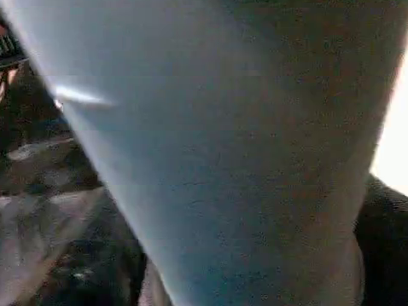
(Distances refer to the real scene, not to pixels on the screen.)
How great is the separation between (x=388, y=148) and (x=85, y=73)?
16.5 centimetres

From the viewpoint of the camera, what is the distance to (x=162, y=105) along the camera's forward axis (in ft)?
0.139

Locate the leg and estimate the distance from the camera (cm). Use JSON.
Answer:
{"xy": [229, 123], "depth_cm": 4.2}

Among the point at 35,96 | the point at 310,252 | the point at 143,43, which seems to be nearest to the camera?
the point at 143,43

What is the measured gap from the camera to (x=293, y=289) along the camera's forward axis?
0.212 ft

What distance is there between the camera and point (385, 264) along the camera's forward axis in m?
0.068

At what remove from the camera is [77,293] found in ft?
0.193

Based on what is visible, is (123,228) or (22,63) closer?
(123,228)

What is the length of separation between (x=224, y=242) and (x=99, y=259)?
0.026 metres

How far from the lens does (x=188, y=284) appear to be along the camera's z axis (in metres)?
0.067

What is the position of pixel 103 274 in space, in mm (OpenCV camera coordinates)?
(-19, 23, 64)

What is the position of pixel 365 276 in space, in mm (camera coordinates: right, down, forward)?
(36, 27, 72)

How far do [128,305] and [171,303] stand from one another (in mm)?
12

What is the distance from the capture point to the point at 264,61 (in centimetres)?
3.8

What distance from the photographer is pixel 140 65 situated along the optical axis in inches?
1.56

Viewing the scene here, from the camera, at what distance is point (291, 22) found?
0.036m

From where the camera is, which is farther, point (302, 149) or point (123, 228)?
point (123, 228)

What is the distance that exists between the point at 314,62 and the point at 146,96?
0.067 ft
